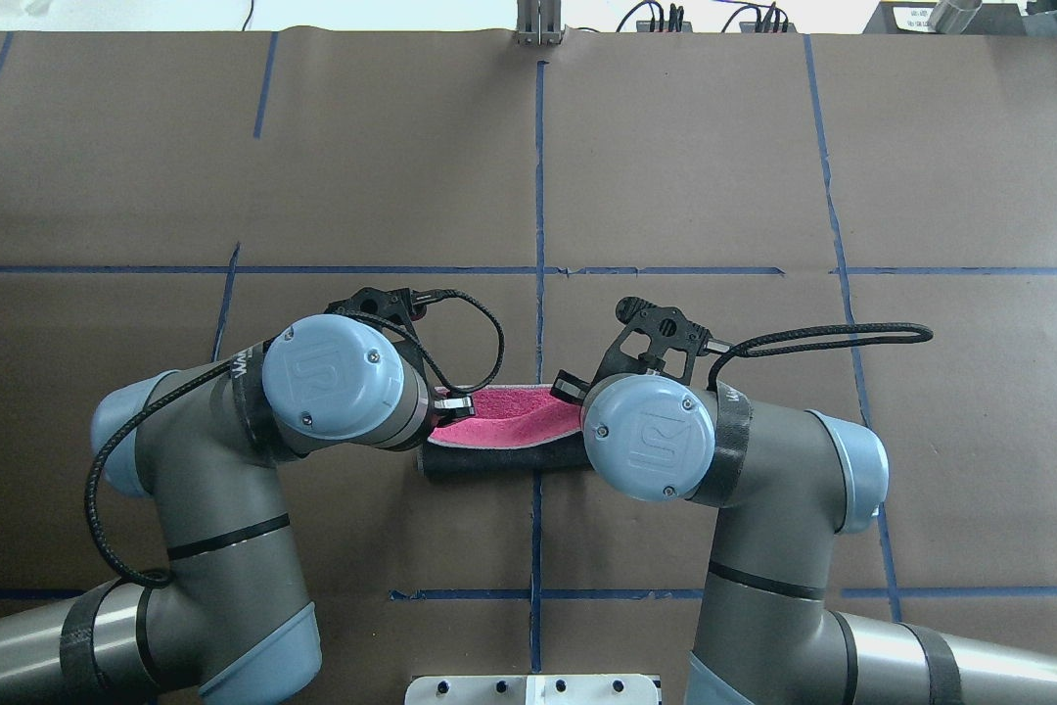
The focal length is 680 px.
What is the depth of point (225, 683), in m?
0.413
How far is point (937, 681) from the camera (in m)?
0.423
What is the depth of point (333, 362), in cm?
41.1
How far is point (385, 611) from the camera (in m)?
0.749
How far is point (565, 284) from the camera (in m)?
0.895
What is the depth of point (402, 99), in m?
0.989
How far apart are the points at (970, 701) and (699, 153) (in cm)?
74.0
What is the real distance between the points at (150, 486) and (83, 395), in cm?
50.4
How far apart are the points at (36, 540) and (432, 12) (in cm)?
98.2
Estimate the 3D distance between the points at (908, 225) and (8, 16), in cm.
149.7
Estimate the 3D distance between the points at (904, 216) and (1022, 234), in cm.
15.8
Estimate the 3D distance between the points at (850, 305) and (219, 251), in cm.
82.4
